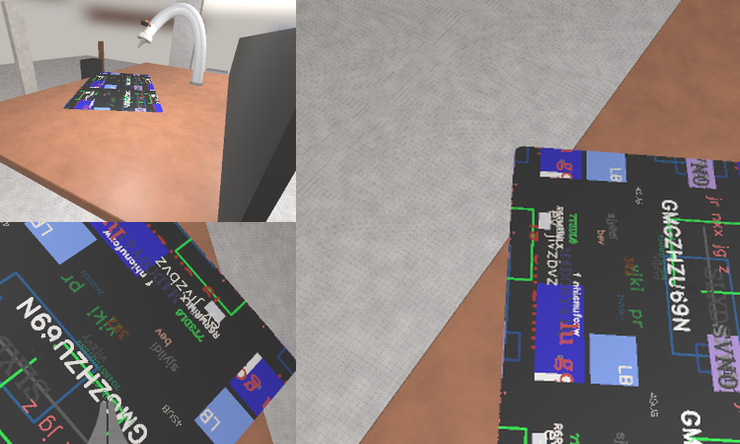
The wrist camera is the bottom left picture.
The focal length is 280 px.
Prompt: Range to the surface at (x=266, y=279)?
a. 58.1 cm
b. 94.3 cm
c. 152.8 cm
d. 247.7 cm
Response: c. 152.8 cm

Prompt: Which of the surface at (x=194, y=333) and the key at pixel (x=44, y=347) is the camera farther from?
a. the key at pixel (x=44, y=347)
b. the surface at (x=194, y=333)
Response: b. the surface at (x=194, y=333)

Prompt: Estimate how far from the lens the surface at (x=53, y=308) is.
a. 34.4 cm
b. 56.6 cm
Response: a. 34.4 cm

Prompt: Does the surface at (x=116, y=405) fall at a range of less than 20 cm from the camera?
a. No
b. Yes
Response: a. No

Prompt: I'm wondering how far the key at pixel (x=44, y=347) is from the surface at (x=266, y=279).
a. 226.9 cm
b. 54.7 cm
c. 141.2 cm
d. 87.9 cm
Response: c. 141.2 cm

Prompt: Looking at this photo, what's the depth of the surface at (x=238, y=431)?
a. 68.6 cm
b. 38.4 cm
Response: b. 38.4 cm

